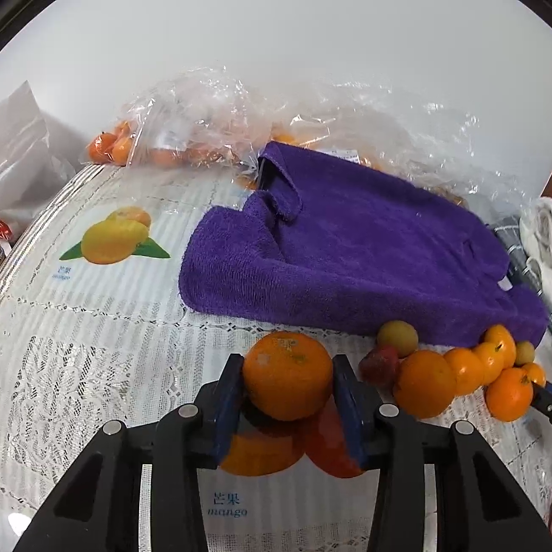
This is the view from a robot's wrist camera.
In this shot, the vertical image direction of the purple towel at pixel column 339, row 244 with respect to the large orange at pixel column 288, row 368 is up.
the large orange at pixel column 288, row 368 is the destination; in depth from the camera, the purple towel at pixel column 339, row 244 goes closer
